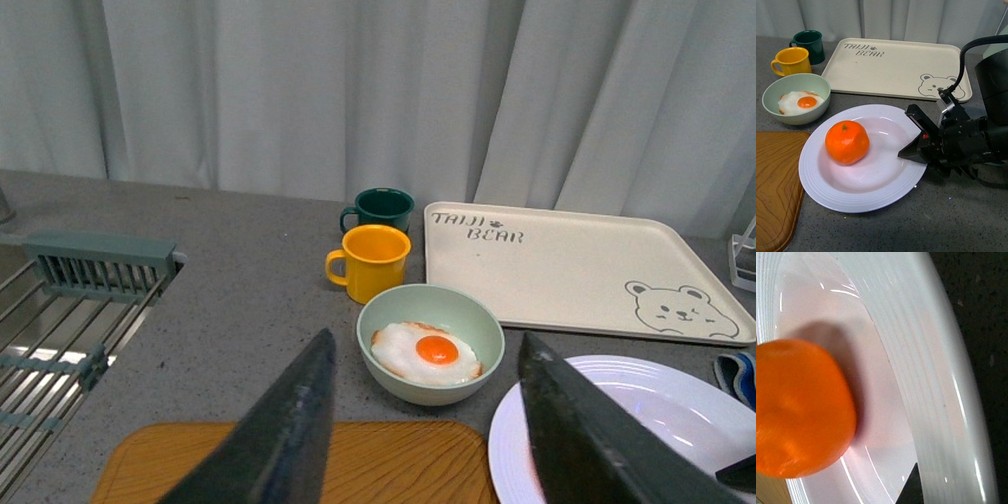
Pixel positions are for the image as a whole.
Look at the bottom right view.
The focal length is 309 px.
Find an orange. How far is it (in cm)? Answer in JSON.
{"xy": [785, 407], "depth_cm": 13.0}
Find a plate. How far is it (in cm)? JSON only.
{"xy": [918, 360], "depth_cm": 6.3}
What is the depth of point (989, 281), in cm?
10.1
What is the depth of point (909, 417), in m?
0.072
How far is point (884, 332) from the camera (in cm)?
7.1
